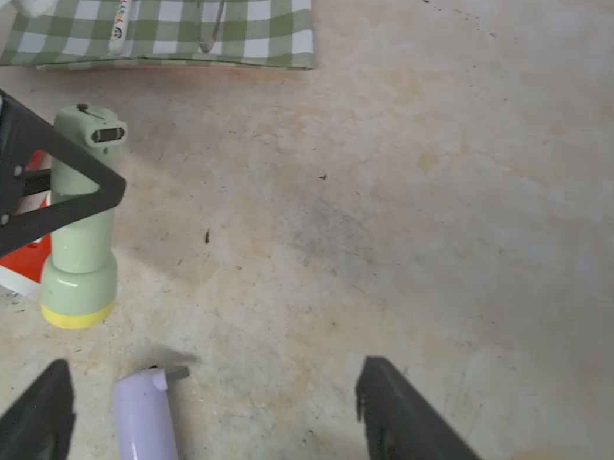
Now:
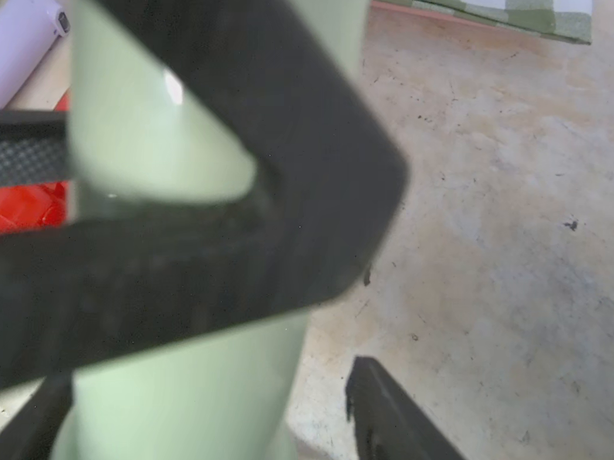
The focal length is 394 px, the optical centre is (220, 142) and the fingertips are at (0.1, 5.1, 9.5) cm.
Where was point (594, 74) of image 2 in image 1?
[328, 85]
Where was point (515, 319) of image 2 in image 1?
[296, 241]
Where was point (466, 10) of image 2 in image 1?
[241, 62]
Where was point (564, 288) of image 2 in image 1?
[322, 215]
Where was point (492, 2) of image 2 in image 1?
[261, 53]
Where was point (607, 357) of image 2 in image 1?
[349, 249]
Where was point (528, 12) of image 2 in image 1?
[279, 56]
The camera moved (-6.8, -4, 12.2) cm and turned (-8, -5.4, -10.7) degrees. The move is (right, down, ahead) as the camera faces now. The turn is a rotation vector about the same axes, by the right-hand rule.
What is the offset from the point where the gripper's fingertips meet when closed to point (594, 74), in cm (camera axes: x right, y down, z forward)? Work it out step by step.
In image 1: (328, 85)
Lens distortion: small
Without the rotation = (328, 85) rotated by (8, 5.4, 10.7) degrees = (387, 51)
Disparity in x = 387 - 594 = -207 px
Pixels from centre = 387 - 220 = 167 px
Depth = (focal length × move right - pixels from centre × move ahead) / disparity = (394 × (-6.8) - 167 × 12.2) / (-207) = (-2679.2 - 2037.4) / (-207) = -4716.6 / (-207) = 22.8 cm
Right of the camera ≈ 21.7 cm
Down from the camera ≈ -3.7 cm
Offset = (right, down, depth) - fingertips = (21.7, -3.7, 22.8) - (0.1, 5.1, 9.5) = (21.6, -8.8, 13.3) cm
Between the fingers? no
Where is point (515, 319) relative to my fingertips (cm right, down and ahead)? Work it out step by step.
In image 1: (296, 241)
Lens distortion: small
Without the rotation = (296, 241) rotated by (8, 5.4, 10.7) degrees = (318, 201)
Disparity in x = 318 - 515 = -197 px
Pixels from centre = 318 - 220 = 98 px
Depth = (focal length × move right - pixels from centre × move ahead) / disparity = (394 × (-6.8) - 98 × 12.2) / (-197) = (-2679.2 - 1195.6) / (-197) = -3874.8 / (-197) = 19.7 cm
Right of the camera ≈ 14.8 cm
Down from the camera ≈ 8.3 cm
Offset = (right, down, depth) - fingertips = (14.8, 8.3, 19.7) - (0.1, 5.1, 9.5) = (14.7, 3.2, 10.2) cm
Between the fingers? no
